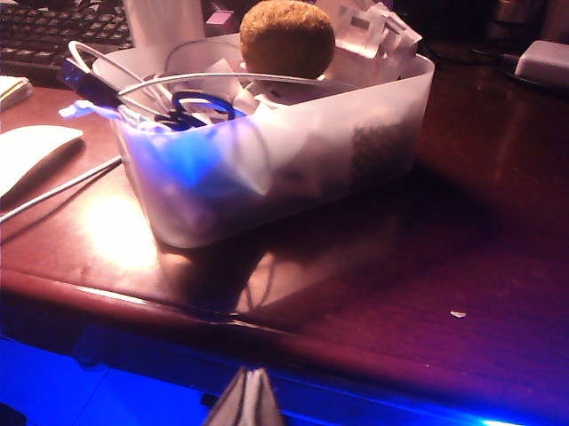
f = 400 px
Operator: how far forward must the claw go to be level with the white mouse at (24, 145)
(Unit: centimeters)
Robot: approximately 25.5 centimeters
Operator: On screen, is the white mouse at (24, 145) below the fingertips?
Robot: no
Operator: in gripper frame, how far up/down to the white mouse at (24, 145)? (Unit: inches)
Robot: down by 1.3 inches
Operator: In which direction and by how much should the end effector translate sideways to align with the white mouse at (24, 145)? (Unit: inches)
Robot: left by 8.5 inches
